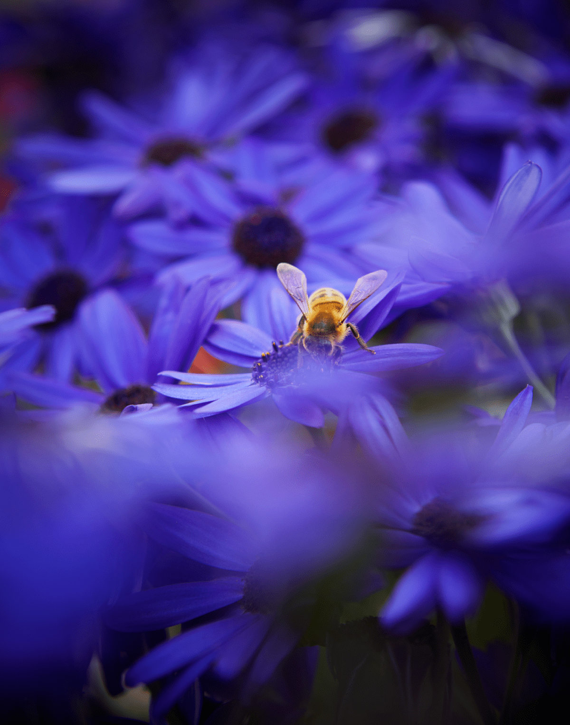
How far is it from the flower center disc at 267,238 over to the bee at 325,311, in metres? ~0.026 m.
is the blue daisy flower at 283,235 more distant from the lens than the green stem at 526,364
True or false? True.
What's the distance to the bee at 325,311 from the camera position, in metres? ~0.090 m.
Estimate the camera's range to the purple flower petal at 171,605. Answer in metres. ~0.078 m.
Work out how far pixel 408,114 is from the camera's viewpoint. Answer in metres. ~0.150 m.
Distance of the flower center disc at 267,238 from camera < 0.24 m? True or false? True.
